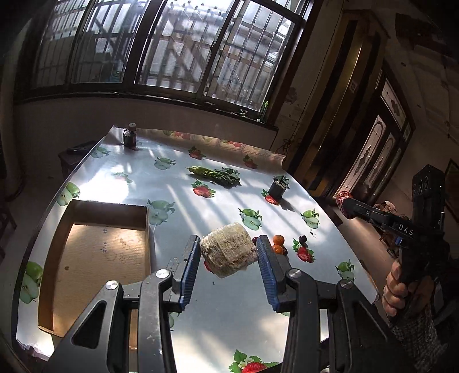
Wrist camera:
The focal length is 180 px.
Of the fruit-print cloth and the dark jar, which has the smaller depth? Answer in a sentence.
Pretty sure it's the fruit-print cloth.
Depth reading at the black cup? Answer in a sentence.
The black cup sits about 65.6 centimetres away.
camera to the open cardboard box distance pls
Answer in a sentence.
It's about 26.4 centimetres away.
In this picture, how far from the camera is the beige wrapped cake block? Answer in a sentence.
I'd say 10.3 centimetres.
